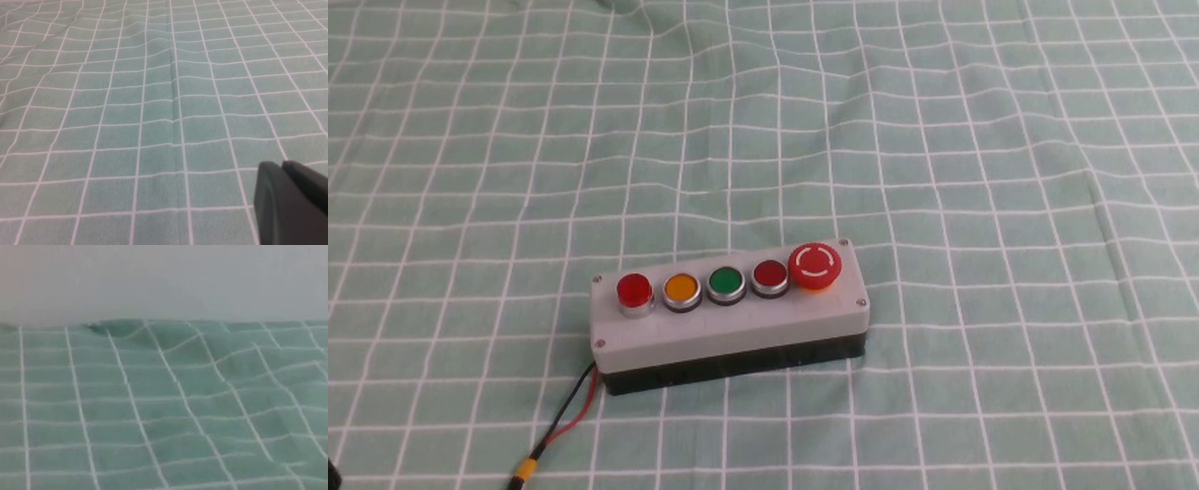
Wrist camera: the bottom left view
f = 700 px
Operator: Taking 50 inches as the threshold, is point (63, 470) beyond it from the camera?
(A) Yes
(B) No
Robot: B
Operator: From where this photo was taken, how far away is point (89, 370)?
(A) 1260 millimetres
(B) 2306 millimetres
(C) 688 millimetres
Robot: C
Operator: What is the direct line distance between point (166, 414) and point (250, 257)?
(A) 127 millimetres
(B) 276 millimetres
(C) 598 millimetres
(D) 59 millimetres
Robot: B
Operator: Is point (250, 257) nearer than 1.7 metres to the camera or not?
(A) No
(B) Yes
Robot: B
